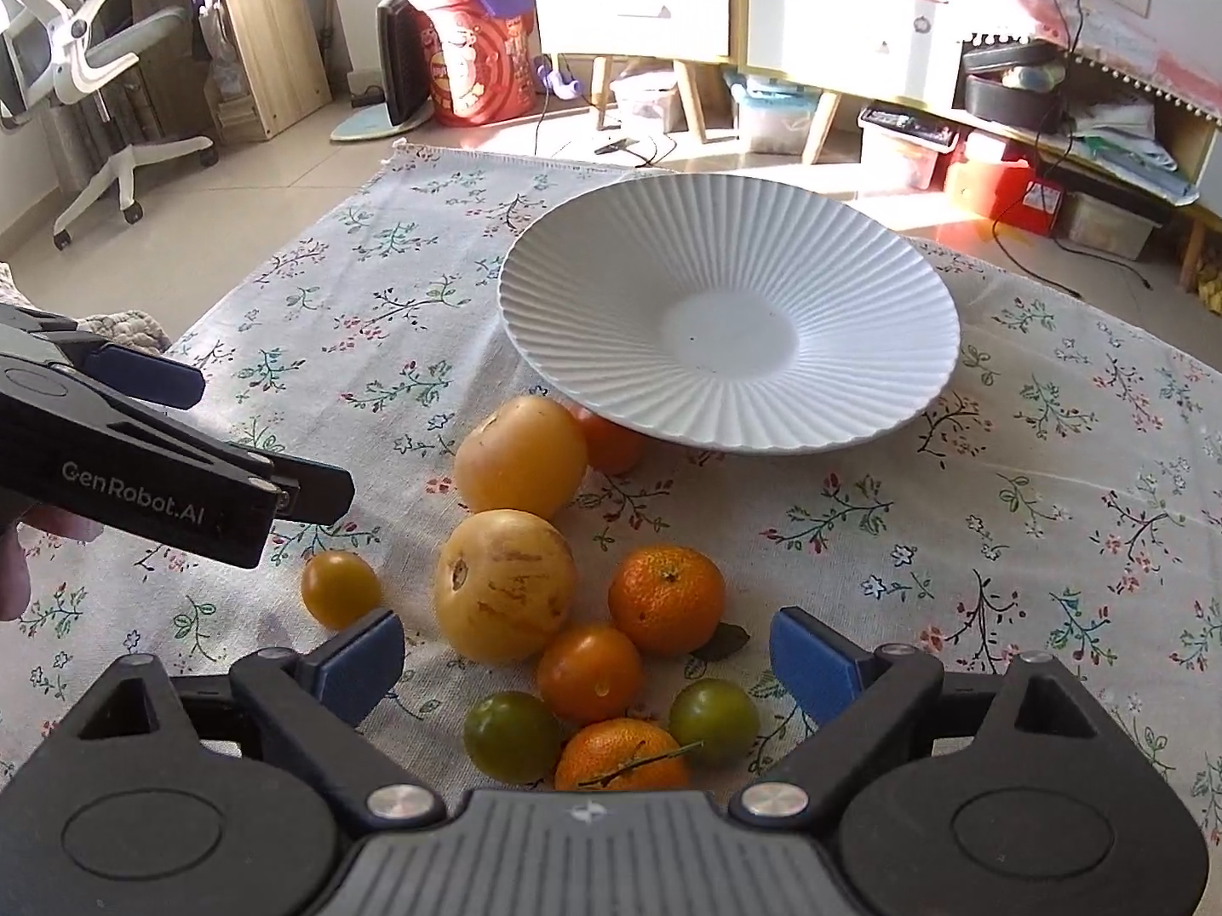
- What's the grasp width for the orange tomato at (590, 672) in centimetres?
- Roughly 3.2 cm
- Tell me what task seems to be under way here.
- Someone seems to be using hand-held grippers to pick up fruit and probably put it on the plate.
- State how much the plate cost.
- I can't tell what the plate cost from the photo.
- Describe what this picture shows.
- Two black grippers with blue pads reach over a floral tablecloth holding a white fluted plate and a group of orange, yellow and green round fruits, with furniture and storage boxes in the background.
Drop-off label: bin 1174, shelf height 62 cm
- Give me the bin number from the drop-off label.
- The bin number is 1174.
